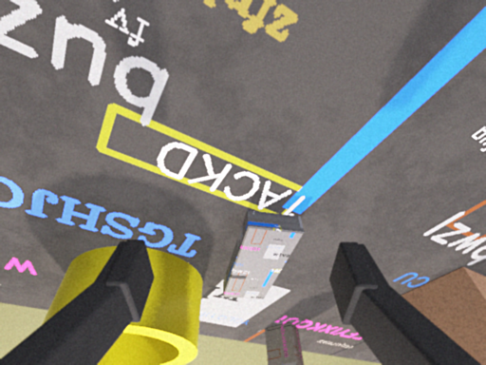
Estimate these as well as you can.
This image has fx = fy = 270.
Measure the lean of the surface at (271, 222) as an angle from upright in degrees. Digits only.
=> 0
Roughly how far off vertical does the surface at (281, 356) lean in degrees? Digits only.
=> 0
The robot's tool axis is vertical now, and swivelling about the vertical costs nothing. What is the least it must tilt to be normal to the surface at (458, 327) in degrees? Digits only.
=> 90
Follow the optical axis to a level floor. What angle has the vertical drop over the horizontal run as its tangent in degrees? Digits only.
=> 46
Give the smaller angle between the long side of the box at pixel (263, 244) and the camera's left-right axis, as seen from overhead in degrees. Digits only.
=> 78
